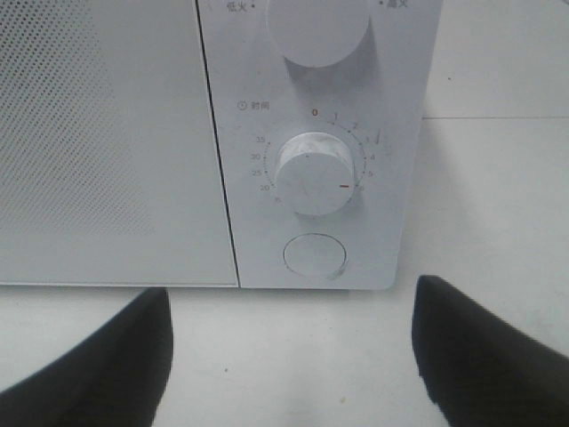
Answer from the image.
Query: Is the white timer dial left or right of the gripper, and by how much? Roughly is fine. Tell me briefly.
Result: Best guess: 14 millimetres right.
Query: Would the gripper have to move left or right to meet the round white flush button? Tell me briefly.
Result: Hmm, right.
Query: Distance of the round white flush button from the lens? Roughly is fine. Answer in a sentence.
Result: That's 251 millimetres.
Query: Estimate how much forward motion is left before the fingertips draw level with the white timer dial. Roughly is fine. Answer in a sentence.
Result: That'd be 87 millimetres.
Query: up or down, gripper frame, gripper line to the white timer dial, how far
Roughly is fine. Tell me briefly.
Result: About 11 millimetres up.
